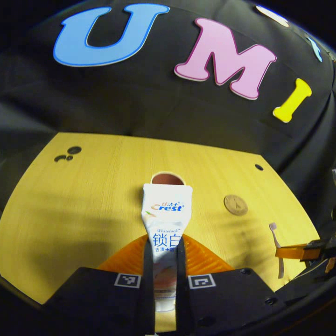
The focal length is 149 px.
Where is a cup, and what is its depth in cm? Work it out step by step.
Location: (167, 177)
Edges: (151, 177), (182, 178)
Span in pixels = √((182 - 151)² + (178 - 177)²) = 31 px
True span ≈ 6.7 cm
Depth = focal length × true span / span in pixels = 149 × 6.7 / 31 = 32.2 cm
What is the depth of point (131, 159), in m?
0.48
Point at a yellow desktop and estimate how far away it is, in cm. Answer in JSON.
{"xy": [78, 210], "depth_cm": 29.3}
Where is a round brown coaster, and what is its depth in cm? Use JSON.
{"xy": [235, 204], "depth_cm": 42.4}
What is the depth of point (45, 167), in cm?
35.6
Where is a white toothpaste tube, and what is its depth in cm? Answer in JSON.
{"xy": [166, 215], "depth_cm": 12.7}
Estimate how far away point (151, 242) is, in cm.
11.7
